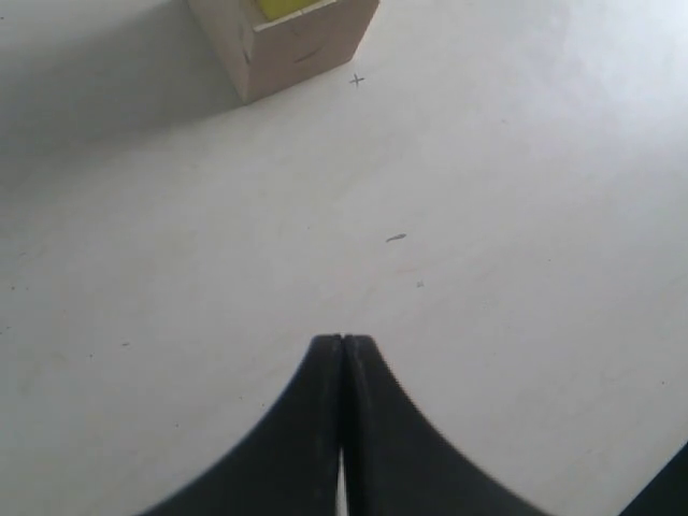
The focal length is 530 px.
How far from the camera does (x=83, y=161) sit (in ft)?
0.975

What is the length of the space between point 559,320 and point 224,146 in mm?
238

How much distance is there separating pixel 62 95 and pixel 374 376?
11.17 inches

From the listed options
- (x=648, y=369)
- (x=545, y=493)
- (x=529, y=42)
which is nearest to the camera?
(x=545, y=493)

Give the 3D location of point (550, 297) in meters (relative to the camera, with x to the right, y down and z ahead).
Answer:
(0.136, 0.041, 0.346)

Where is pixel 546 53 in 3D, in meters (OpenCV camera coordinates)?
(0.147, -0.130, 0.384)

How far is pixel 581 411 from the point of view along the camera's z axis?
1.096 ft

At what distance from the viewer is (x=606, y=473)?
1.081ft

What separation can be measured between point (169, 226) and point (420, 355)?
0.165 metres

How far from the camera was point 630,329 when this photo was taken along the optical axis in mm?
354

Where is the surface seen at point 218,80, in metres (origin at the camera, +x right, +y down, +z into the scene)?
(-0.075, -0.094, 0.325)

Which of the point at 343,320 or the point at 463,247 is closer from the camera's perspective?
the point at 343,320

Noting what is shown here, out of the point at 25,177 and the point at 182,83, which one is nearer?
the point at 25,177

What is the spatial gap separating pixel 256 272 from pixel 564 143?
0.232 m

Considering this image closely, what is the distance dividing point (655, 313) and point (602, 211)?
7.6cm

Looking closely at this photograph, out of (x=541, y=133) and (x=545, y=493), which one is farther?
(x=541, y=133)

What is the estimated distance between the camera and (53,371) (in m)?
0.273

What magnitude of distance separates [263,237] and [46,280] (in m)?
0.116

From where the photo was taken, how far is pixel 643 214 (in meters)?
0.375

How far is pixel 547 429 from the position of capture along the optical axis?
32.7 cm

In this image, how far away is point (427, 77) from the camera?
35.8cm

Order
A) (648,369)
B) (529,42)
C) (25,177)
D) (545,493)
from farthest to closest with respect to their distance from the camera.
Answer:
(529,42), (648,369), (545,493), (25,177)

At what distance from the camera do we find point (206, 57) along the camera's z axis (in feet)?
1.068
